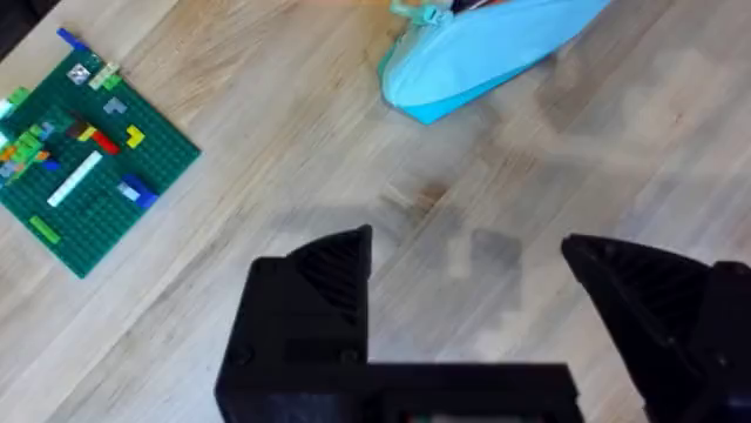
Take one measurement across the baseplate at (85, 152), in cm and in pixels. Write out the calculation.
True span ≈ 15.9 cm
Edges: (20, 221), (139, 96)
Apparent span = √((139 − 20)² + (221 − 96)²) = 173 px
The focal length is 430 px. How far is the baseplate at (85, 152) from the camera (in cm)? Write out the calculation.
Depth = focal length × true span ÷ apparent span = 430 × 15.9 ÷ 173 = 39.5 cm
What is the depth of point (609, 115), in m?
0.407
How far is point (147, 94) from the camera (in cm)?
41.1
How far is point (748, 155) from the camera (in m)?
0.403
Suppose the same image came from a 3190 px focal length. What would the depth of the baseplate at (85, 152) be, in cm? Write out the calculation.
Depth = focal length × true span ÷ apparent span = 3190 × 15.9 ÷ 173 = 293.2 cm
